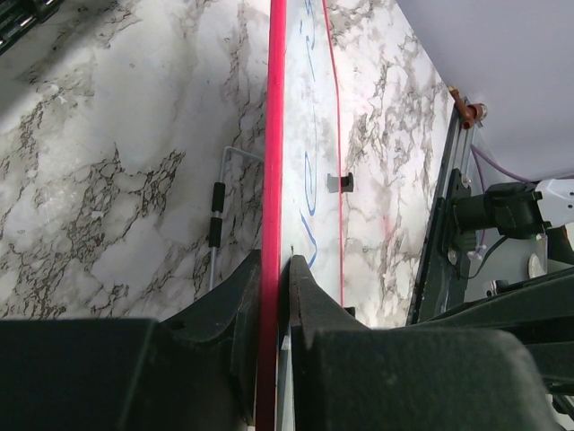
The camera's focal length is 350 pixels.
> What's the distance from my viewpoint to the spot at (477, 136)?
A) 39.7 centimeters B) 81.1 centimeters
B) 81.1 centimeters
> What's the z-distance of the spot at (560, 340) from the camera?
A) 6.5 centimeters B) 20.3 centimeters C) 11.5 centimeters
B) 20.3 centimeters
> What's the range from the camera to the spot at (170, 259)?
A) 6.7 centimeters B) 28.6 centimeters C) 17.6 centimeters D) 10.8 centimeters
B) 28.6 centimeters
